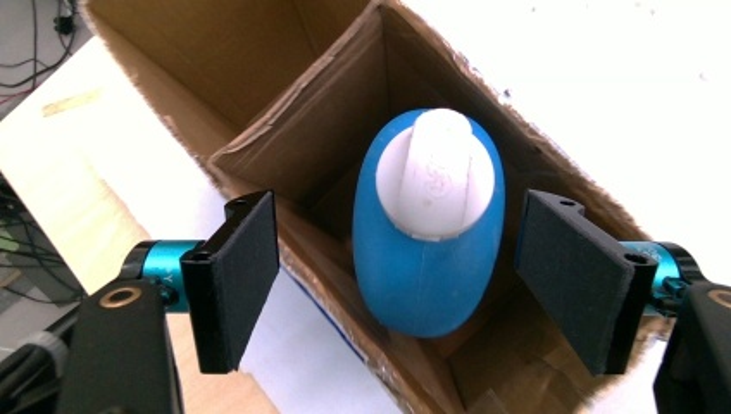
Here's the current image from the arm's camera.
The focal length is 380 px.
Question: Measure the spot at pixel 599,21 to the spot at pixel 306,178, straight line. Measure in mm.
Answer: around 272 mm

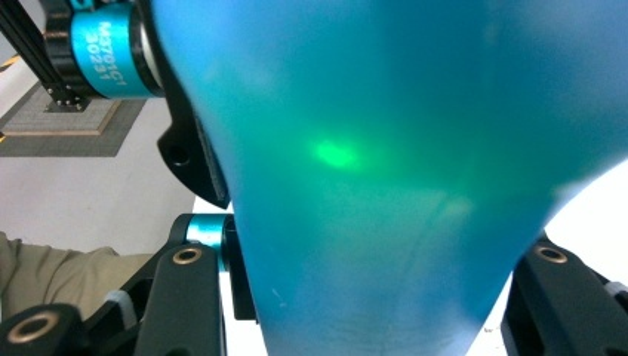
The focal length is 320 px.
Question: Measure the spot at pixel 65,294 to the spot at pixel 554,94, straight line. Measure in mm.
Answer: around 464 mm

